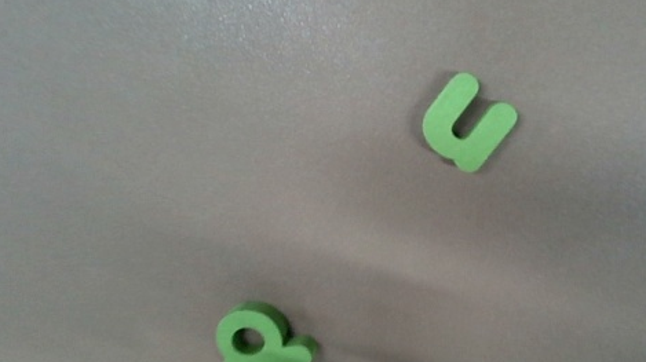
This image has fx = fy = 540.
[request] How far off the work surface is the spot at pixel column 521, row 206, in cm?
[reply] 0.0 cm.
